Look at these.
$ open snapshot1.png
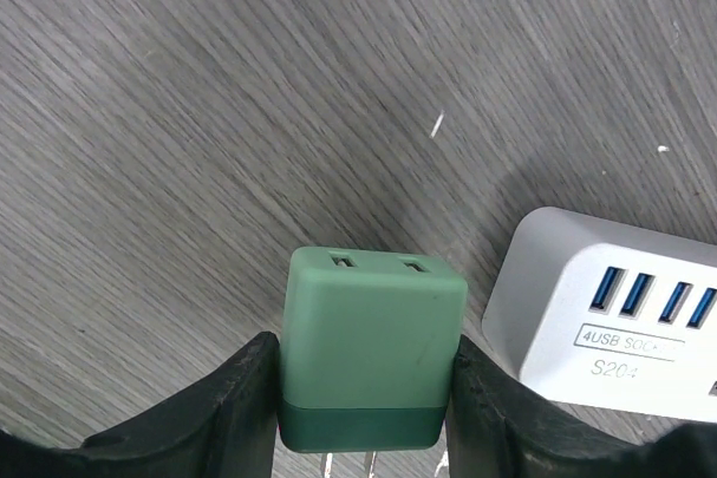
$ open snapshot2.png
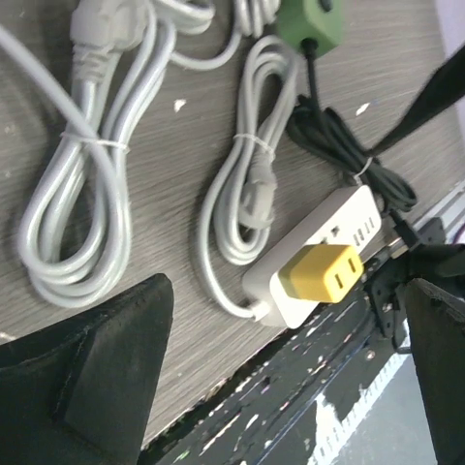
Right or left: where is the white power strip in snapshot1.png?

right

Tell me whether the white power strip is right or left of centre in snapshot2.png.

right

